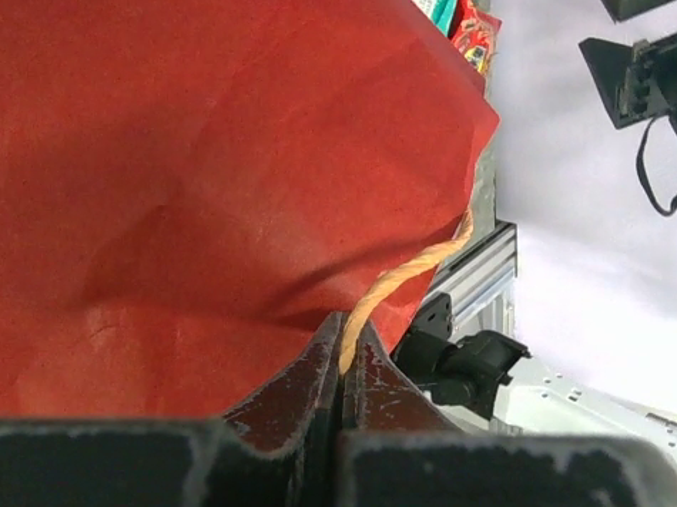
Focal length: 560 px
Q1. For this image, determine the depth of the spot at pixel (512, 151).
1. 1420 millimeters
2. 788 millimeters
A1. 2. 788 millimeters

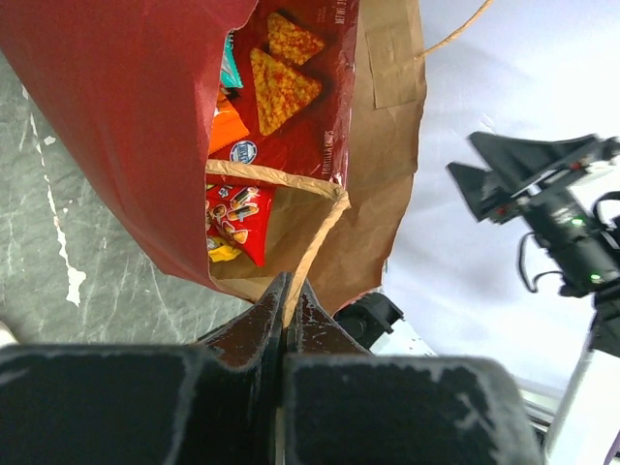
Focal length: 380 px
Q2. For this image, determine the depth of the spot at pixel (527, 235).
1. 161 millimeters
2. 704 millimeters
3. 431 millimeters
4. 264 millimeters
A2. 2. 704 millimeters

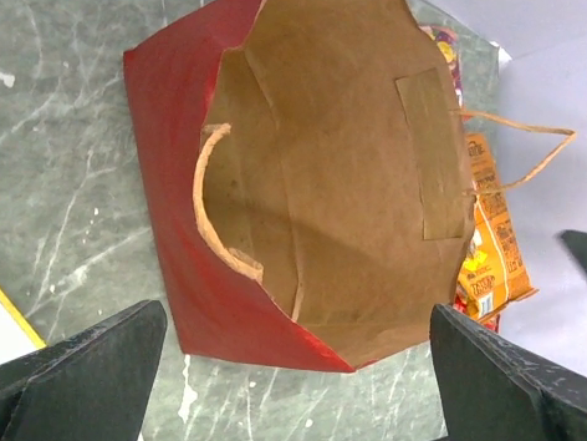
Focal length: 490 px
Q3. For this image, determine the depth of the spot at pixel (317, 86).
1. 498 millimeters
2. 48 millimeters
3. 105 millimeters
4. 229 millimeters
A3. 1. 498 millimeters

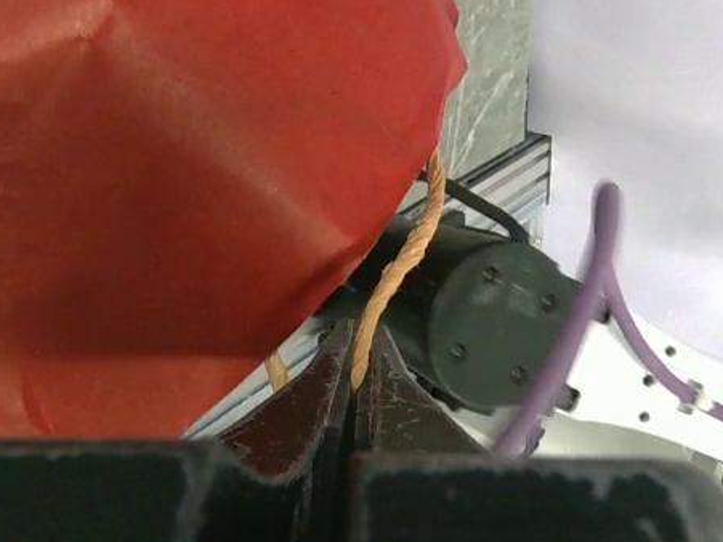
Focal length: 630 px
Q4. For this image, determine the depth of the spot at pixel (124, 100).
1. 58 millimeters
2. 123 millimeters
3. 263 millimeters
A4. 2. 123 millimeters

